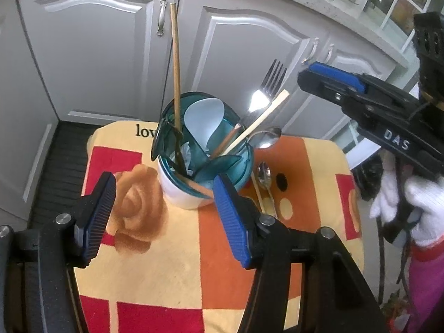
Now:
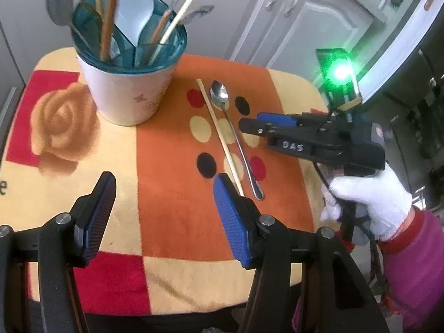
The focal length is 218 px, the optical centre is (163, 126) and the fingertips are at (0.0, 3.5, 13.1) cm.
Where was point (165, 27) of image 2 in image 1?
[235, 139]
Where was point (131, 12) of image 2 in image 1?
[203, 119]
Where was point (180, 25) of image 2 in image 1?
[249, 142]
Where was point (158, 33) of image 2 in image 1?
[229, 144]
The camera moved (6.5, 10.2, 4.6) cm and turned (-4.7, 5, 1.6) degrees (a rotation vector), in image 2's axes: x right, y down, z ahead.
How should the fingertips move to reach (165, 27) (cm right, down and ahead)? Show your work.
In image 1: (235, 139)
Lens distortion: too large to triangulate
Depth ≈ 23.4 cm
Right of the camera ≈ 0.2 cm
Down from the camera ≈ -11.5 cm
From the fingertips = (right, down, depth) - fingertips = (0.2, -11.5, 23.4) - (0.0, 3.5, 13.1) = (0.2, -15.0, 10.3) cm
Would the fingertips close on that exact spot? no
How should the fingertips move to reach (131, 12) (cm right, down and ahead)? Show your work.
In image 1: (203, 119)
Lens distortion: too large to triangulate
Depth ≈ 22.8 cm
Right of the camera ≈ -3.8 cm
Down from the camera ≈ -13.3 cm
From the fingertips = (right, down, depth) - fingertips = (-3.8, -13.3, 22.8) - (0.0, 3.5, 13.1) = (-3.8, -16.8, 9.7) cm
Would the fingertips close on that exact spot? no
